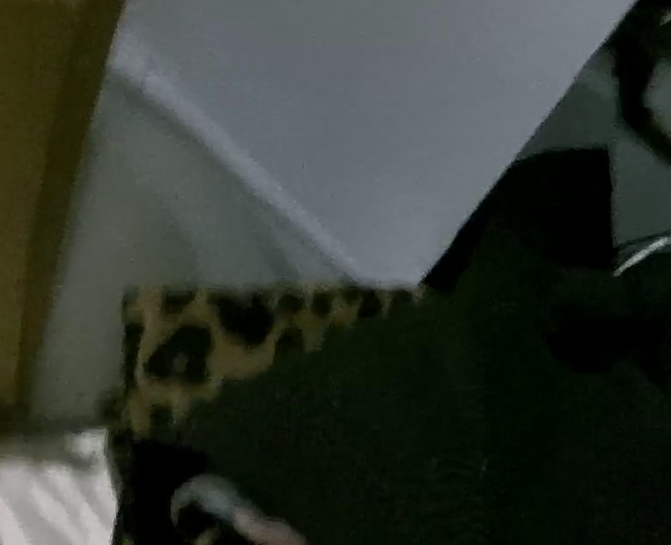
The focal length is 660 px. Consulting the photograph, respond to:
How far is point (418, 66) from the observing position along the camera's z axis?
24.5 cm

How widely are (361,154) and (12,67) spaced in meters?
0.155

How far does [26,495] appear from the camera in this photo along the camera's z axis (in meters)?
0.229

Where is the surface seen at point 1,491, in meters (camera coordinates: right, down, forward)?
(-0.135, 0.080, 0.224)

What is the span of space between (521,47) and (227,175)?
0.131m

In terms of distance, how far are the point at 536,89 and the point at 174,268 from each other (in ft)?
0.568

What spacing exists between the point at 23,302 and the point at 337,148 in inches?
5.21

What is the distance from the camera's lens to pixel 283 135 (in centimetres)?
24.3

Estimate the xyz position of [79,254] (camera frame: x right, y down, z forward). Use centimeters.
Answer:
(-9.3, -0.9, 22.7)

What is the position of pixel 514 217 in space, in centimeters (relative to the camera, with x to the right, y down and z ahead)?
(13.7, -4.5, 49.2)

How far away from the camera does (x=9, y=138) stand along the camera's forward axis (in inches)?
6.09

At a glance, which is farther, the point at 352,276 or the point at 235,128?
the point at 352,276

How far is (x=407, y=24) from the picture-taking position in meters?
0.230

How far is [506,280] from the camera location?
0.342 meters

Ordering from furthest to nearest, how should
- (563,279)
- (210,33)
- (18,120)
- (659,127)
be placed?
(659,127)
(563,279)
(210,33)
(18,120)

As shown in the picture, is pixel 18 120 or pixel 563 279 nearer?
pixel 18 120

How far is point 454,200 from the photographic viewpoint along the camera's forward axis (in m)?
0.308

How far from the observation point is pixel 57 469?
0.249 m

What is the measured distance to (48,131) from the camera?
0.521ft

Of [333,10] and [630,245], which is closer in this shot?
[333,10]

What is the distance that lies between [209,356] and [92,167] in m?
0.082

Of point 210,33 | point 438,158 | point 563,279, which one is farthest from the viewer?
point 563,279

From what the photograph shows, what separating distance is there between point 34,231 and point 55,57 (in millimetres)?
73
